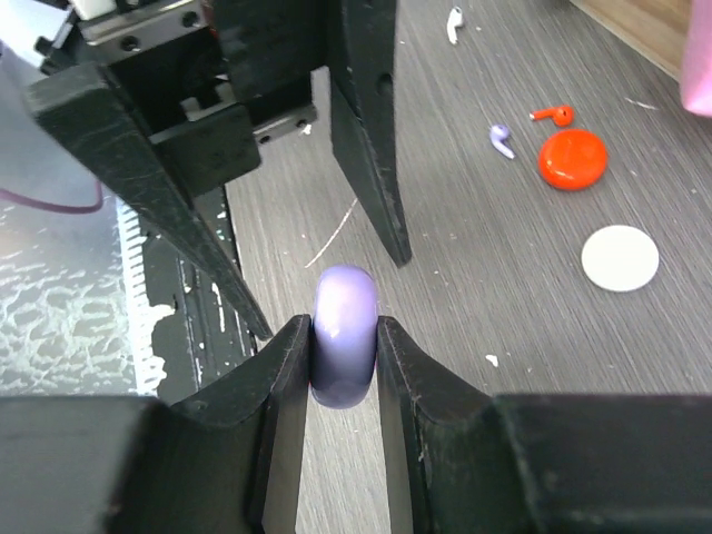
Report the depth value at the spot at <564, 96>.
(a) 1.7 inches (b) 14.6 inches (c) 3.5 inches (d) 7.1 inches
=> b
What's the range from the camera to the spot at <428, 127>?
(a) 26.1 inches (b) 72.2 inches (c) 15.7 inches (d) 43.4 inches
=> c
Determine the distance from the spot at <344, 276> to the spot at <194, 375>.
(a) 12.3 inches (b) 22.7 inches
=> a
